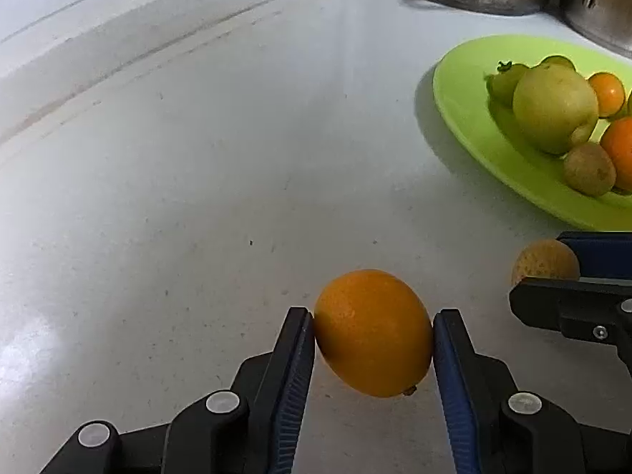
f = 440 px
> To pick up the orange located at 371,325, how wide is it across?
The width of the orange located at 371,325 is 1.2 inches.
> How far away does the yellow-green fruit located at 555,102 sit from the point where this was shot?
The yellow-green fruit located at 555,102 has a depth from the camera of 8.2 inches.
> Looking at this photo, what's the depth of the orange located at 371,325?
In camera coordinates, the orange located at 371,325 has a depth of 4.3 inches.
